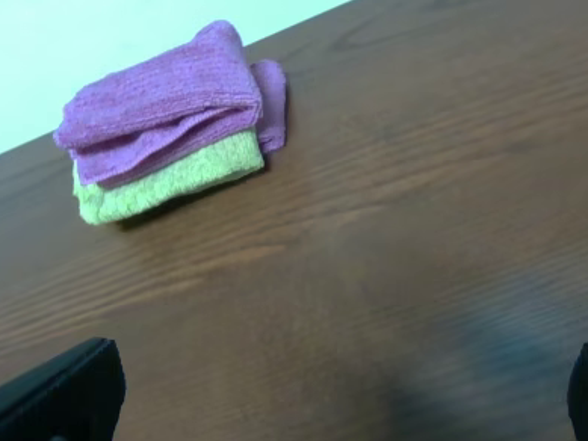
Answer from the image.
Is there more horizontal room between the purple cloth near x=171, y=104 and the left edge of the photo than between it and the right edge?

no

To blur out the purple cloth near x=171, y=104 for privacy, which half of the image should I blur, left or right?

left

